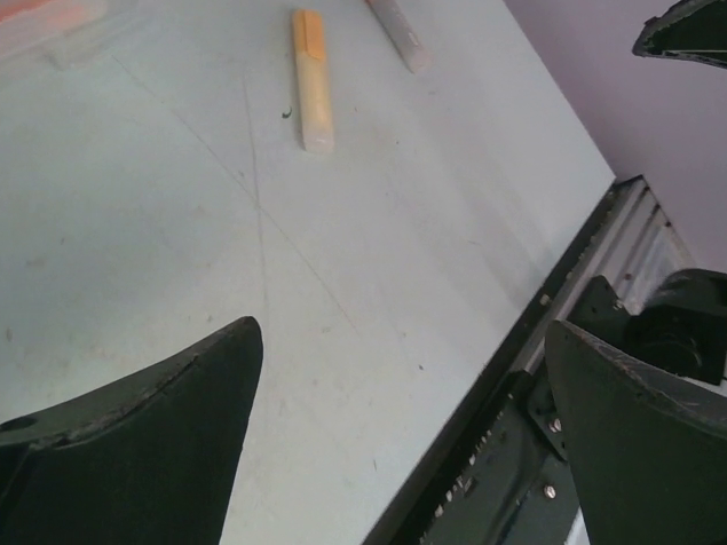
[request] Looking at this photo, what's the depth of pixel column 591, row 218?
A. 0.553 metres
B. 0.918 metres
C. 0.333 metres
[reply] A. 0.553 metres
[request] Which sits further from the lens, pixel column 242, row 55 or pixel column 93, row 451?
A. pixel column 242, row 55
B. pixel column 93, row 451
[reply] A. pixel column 242, row 55
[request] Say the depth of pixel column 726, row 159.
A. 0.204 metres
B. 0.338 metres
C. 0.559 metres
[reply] C. 0.559 metres
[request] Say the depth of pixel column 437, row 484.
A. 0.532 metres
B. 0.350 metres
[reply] B. 0.350 metres
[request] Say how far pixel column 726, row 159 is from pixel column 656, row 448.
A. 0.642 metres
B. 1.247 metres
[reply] A. 0.642 metres
